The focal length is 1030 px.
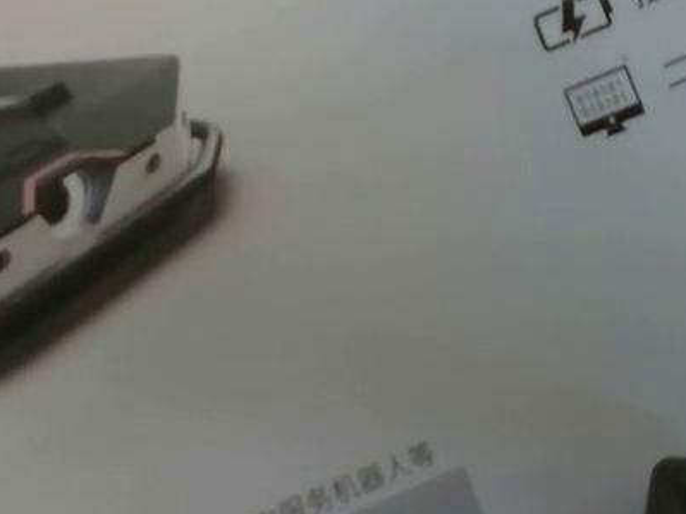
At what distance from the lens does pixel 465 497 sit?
0.123m

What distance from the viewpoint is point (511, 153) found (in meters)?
0.129

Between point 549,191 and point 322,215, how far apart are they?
0.028 metres

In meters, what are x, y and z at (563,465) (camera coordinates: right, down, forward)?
(0.026, 0.025, 0.125)

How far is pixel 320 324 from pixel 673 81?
0.178ft

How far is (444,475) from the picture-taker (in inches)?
4.85

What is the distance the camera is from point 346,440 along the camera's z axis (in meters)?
0.122

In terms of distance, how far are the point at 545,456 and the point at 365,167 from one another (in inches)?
1.62

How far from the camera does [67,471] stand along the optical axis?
11.7 centimetres

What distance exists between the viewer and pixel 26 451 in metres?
0.117

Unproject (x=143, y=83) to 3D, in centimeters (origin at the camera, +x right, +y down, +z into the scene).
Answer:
(-2.4, -2.1, 12.5)

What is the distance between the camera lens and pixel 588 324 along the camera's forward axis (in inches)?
5.04

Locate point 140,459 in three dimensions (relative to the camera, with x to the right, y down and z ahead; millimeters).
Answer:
(-23, 23, 119)

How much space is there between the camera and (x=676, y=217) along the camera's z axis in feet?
0.431

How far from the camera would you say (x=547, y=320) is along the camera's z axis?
0.418ft
